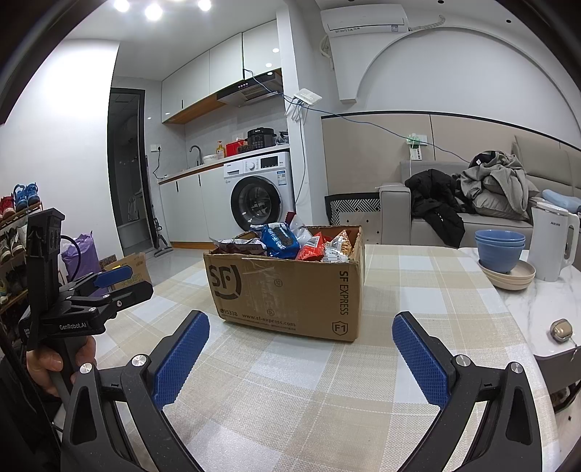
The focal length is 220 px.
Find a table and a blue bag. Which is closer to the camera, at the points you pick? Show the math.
Table: pixel (291, 399), depth ≈ 19.0 cm
Blue bag: pixel (278, 241), depth ≈ 27.8 cm
Depths: 19.0 < 27.8
Closer: table
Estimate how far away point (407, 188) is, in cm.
142.4
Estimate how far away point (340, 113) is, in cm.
203.6
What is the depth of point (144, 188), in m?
2.404
